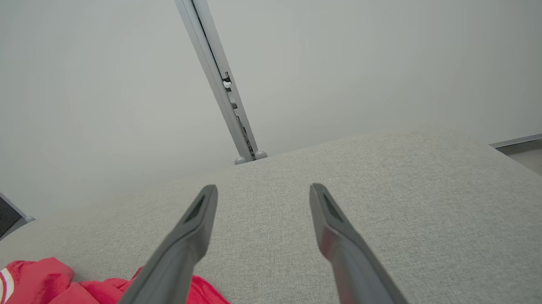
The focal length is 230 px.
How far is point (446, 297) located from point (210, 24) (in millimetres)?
678

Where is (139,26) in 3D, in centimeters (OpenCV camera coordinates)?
(-33.5, -32.1, 58.8)

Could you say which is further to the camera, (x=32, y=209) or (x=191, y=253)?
(x=32, y=209)

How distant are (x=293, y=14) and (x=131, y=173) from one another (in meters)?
0.720

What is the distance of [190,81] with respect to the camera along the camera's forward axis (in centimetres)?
65.5

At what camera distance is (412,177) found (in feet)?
0.990

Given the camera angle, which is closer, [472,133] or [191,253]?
[191,253]

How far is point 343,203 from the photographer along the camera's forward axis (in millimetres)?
286

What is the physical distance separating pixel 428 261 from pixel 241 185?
0.885 ft

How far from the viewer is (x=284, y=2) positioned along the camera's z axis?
57.9 centimetres

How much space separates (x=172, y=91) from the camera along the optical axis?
0.665 metres

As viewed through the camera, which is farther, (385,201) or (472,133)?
(472,133)

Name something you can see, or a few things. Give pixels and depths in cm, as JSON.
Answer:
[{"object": "red cloth", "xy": [55, 291], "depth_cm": 22.3}]

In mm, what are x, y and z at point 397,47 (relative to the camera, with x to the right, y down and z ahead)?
(327, -271, 625)

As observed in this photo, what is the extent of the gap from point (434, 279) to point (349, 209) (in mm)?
106

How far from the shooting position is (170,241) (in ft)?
0.232

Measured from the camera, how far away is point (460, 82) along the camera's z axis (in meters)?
0.664

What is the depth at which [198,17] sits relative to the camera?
0.595m
